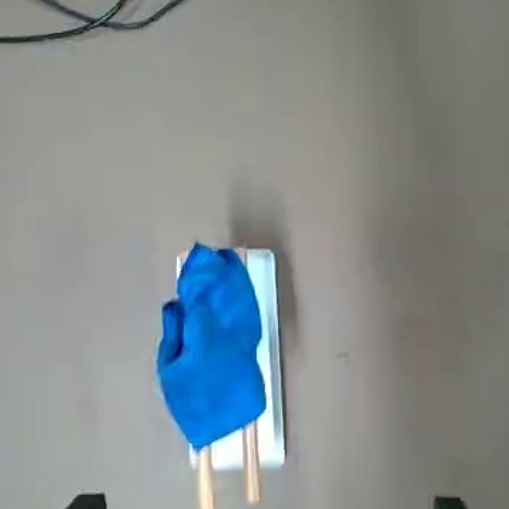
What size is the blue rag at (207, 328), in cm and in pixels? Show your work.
Real span ≈ 16.3 cm
Opposite edges: (202, 245), (215, 441)
Apparent span = √((215 - 202)² + (441 - 245)²) = 196 px
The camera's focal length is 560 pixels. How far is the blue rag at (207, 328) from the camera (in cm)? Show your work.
Depth = focal length × real span / apparent span = 560 × 16.3 / 196 = 46.6 cm
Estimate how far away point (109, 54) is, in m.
0.588
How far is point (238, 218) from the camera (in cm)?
60.4
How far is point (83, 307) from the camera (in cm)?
61.3
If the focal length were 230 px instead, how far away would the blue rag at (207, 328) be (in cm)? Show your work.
Depth = focal length × real span / apparent span = 230 × 16.3 / 196 = 19.1 cm
